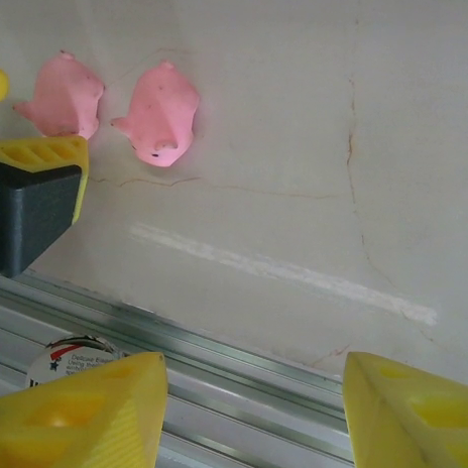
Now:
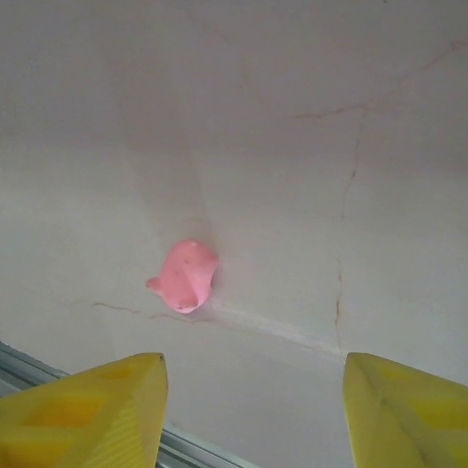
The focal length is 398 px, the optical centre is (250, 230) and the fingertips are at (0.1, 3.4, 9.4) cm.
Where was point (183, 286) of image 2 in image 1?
[158, 123]
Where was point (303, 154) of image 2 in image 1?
out of view
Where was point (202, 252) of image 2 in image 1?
[180, 79]
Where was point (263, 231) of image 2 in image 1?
[256, 53]
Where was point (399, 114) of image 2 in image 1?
out of view
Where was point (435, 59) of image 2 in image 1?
out of view
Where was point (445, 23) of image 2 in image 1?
out of view
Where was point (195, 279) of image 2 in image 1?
[172, 113]
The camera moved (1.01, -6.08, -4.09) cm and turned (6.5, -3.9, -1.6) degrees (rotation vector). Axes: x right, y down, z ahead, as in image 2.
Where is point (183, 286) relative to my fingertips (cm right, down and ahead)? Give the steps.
In image 1: (158, 123)
Lens distortion: small
Without the rotation = (158, 123) rotated by (-6.5, 3.9, 1.6) degrees = (190, 169)
Disparity in y = 169 - 286 = -117 px
Pixels from centre = 169 - 230 = -61 px
Depth = (focal length * move down - pixels from centre * move ahead) / disparity = (398 * (-6.08) - (-61) * (-4.09)) / (-117) = (-2419.84 - 249.49) / (-117) = -2669.33 / (-117) = 22.8 cm
Right of the camera = (x - centre x) * depth / focal length = (183 - 250) * 22.8 / 398 = -3.8 cm
Down from the camera = (y - centre y) * depth / focal length = (286 - 230) * 22.8 / 398 = 3.2 cm
Offset = (right, down, depth) - fingertips = (-3.8, 3.2, 22.8) - (0.1, 3.4, 9.4) = (-3.9, -0.2, 13.4) cm
If I closed now, would that point be between the fingertips? no
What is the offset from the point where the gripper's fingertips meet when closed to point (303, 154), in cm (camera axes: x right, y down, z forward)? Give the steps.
In image 1: out of view, so can't triangulate
Estimated depth ≈ 21.9 cm
Right of the camera = (x - centre x) * depth / focal length = (303 - 250) * 21.9 / 398 = 2.9 cm
Down from the camera = (y - centre y) * depth / focal length = (154 - 230) * 21.9 / 398 = -4.2 cm
Offset = (right, down, depth) - fingertips = (2.9, -4.2, 21.9) - (0.1, 3.4, 9.4) = (2.8, -7.6, 12.5) cm
If I closed now, would that point be between the fingertips? no
